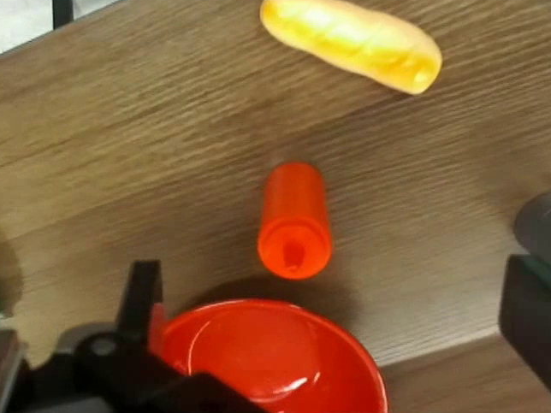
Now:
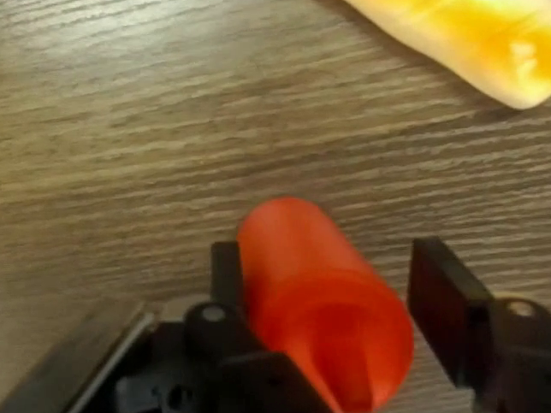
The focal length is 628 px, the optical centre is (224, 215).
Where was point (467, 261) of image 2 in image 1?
[401, 177]
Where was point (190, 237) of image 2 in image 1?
[241, 193]
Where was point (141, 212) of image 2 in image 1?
[210, 185]
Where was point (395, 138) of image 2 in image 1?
[349, 118]
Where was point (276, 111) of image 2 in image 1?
[278, 115]
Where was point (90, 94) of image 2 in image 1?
[168, 125]
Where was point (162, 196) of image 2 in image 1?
[221, 174]
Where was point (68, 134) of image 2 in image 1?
[159, 150]
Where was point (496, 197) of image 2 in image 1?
[412, 140]
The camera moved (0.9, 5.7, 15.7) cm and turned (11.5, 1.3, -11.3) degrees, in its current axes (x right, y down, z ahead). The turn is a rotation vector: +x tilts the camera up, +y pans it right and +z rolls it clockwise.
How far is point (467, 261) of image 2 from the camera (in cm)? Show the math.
Match in image 1: (401, 177)
Lens distortion: small
Corrected for the turn = (401, 177) rotated by (-11.5, -1.3, 11.3) degrees = (380, 337)
Parallax in x = 380 - 467 = -87 px
Pixels from centre = 380 - 224 = 156 px
Depth = (focal length · move right - pixels from centre · move ahead) / parallax = (628 · 0.9 - 156 · 15.7) / (-87) = (565.2 - 2449.2) / (-87) = -1884 / (-87) = 21.7 cm
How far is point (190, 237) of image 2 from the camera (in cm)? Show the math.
Match in image 1: (241, 193)
Lens distortion: small
Corrected for the turn = (241, 193) rotated by (-11.5, -1.3, 11.3) degrees = (218, 322)
Parallax in y = 322 - 237 = 85 px
Pixels from centre = 322 - 215 = 107 px
Depth = (focal length · move down - pixels from centre · move ahead) / parallax = (628 · 5.7 - 107 · 15.7) / 85 = (3579.6 - 1679.9) / 85 = 1899.7 / 85 = 22.3 cm
